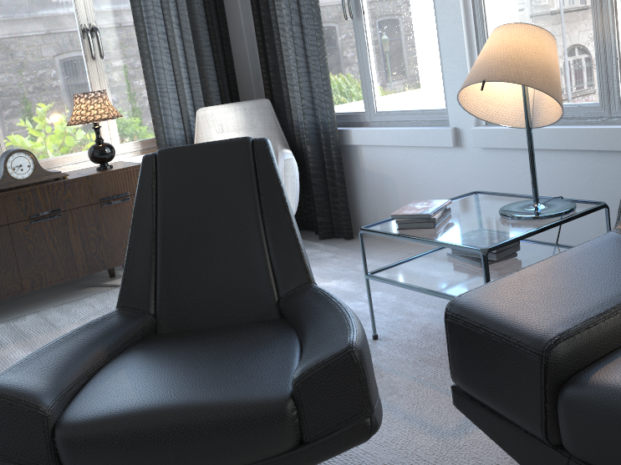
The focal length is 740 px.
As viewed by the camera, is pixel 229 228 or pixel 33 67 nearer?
pixel 229 228

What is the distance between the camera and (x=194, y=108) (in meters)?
4.30

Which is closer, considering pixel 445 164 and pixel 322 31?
pixel 445 164

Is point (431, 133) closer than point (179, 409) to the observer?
No

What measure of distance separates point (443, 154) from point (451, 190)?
0.56 feet

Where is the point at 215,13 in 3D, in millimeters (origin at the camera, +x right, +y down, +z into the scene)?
(-566, -1299, 4325)

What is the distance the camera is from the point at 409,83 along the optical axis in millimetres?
3572

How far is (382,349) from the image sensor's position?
101 inches

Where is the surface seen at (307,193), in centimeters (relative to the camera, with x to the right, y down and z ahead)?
(-1, -23, 433)

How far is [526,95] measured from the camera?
2.31 metres

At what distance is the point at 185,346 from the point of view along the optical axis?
1850 mm

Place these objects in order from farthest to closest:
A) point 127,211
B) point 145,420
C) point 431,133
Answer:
point 127,211, point 431,133, point 145,420

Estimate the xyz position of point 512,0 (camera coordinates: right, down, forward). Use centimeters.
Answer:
(82, -94, 294)

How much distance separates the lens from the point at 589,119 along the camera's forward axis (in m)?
2.78

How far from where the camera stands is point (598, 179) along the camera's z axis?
109 inches

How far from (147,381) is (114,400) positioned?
0.09m

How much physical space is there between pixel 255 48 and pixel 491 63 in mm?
2647

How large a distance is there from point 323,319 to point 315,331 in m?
0.05

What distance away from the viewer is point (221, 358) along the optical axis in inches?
67.7

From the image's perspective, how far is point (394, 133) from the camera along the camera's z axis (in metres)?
3.62

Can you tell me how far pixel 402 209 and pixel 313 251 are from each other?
1465 mm

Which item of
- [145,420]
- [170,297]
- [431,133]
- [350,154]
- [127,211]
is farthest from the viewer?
[350,154]

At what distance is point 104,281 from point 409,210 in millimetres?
2123
